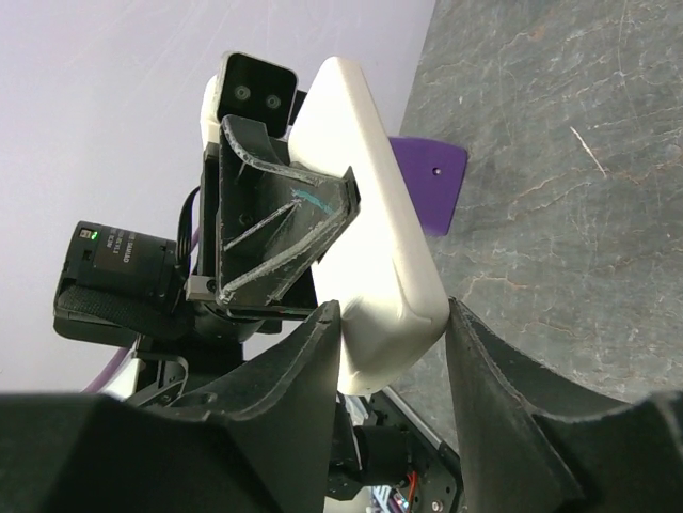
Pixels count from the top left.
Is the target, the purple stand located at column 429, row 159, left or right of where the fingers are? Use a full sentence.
Compared with the jaws, the purple stand is off to the right.
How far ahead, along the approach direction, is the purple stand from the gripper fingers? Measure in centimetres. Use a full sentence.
Only counting the approach direction, the purple stand is forward of the fingertip plane by 33.9 cm.
